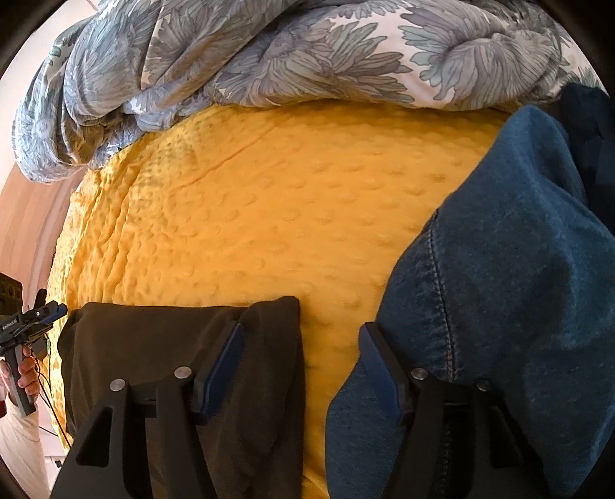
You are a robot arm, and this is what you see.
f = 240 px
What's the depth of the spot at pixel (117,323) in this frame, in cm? 17.1
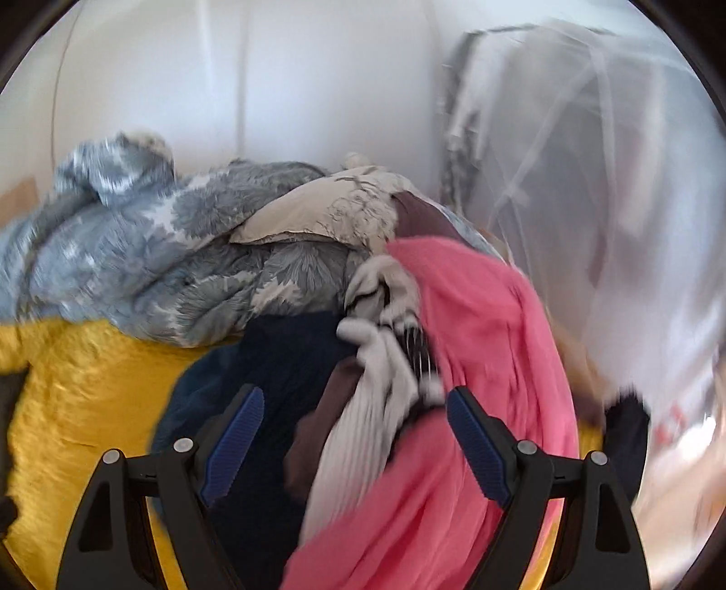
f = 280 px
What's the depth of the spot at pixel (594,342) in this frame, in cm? 42.6
